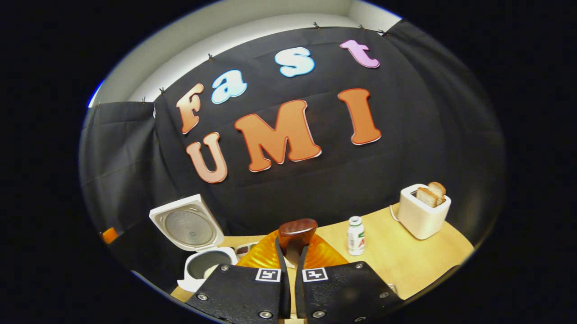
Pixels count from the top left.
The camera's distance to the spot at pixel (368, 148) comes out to 604mm.
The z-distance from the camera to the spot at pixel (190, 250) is 348mm.
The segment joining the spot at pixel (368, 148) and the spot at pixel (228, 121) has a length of 710mm.
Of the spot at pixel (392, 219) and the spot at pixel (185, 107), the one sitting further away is the spot at pixel (185, 107).
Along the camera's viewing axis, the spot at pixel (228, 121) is 680mm out.
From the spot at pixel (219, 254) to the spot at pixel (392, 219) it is 722mm.
